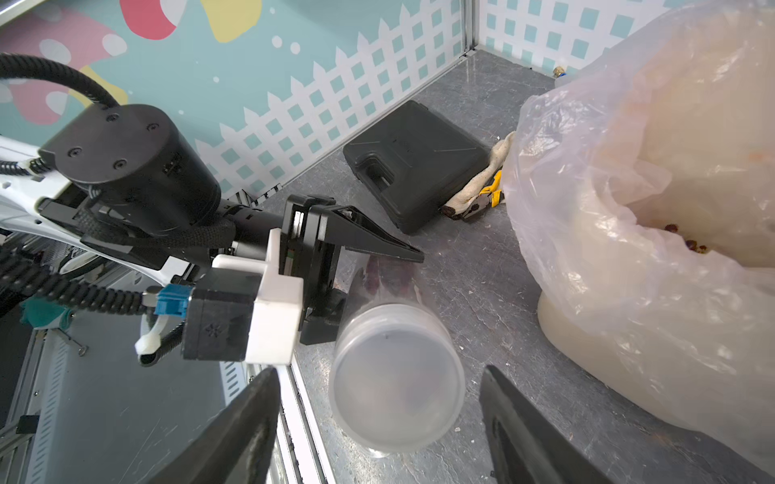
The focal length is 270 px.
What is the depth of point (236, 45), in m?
0.518
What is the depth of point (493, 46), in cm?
72.3
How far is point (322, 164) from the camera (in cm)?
65.9
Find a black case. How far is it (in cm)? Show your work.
Pixel: (415, 158)
Opposite edges: (373, 194), (454, 125)
Size in pixels = √((454 − 373)² + (194 − 125)²) = 106 px
Real size ≈ 19.1 cm
Depth = focal length × real size / size in pixels = 270 × 19.1 / 106 = 48.7 cm
